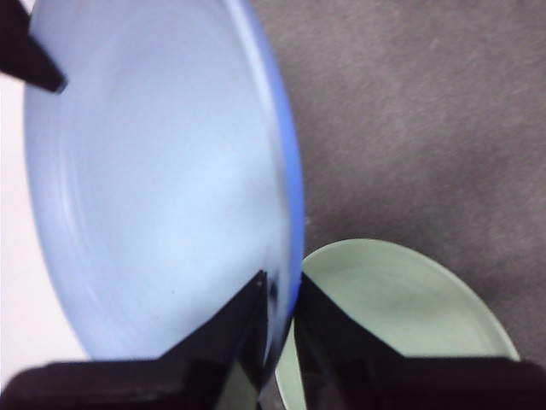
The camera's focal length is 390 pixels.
the spot at [224, 298] camera distance: 15.8 cm
the spot at [65, 69] camera distance: 17.6 cm
the spot at [37, 32] camera distance: 16.9 cm
the spot at [279, 319] camera distance: 10.4 cm
